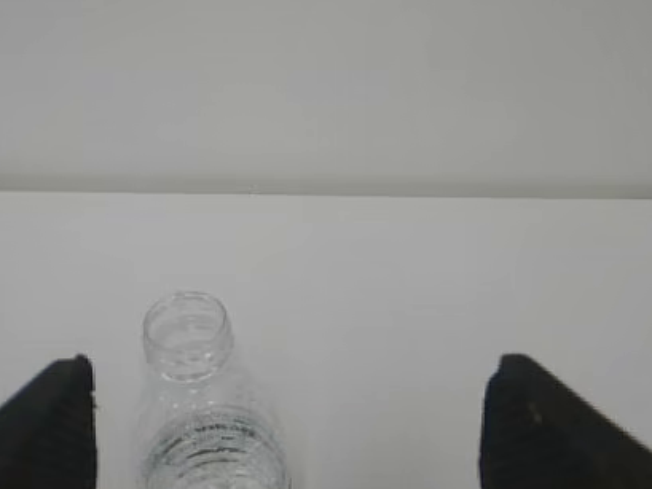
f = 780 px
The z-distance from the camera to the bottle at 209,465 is 293 millimetres.
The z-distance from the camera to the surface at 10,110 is 560 millimetres.
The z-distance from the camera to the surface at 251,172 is 597 millimetres.
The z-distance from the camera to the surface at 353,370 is 466 millimetres.
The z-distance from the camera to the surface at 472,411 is 445 millimetres.
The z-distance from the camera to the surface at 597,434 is 94 millimetres.
